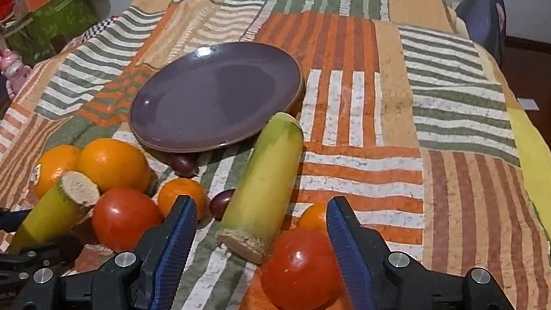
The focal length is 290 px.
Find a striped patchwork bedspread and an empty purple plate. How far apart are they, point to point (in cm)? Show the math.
Striped patchwork bedspread: pixel (432, 121), depth ≈ 25.0 cm
Empty purple plate: pixel (216, 96), depth ≈ 31.3 cm
Offset across the image ≈ 21.8 cm
Depth offset = 31.3 - 25.0 = 6.3 cm
Distance = √(offset across the image² + depth offset²) = √(21.8² + 6.3²) = 22.7 cm
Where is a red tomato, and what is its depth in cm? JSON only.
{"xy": [299, 270], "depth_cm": 13.5}
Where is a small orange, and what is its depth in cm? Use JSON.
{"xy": [313, 217], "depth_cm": 17.7}
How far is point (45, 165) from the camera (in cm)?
21.3
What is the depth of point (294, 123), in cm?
22.6
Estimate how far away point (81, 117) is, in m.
0.33
